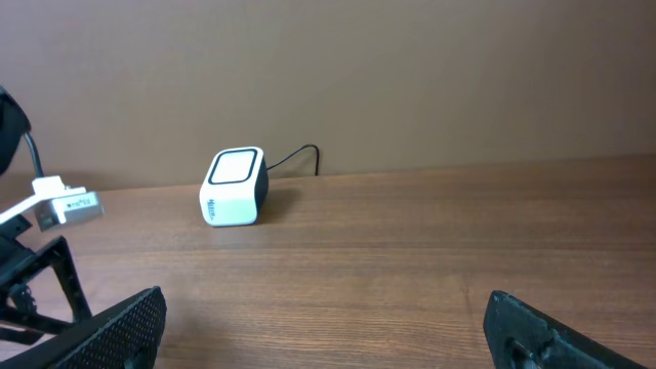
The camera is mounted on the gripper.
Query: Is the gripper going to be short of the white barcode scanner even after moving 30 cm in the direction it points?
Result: Yes
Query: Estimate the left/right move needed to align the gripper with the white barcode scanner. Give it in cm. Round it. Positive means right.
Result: -14
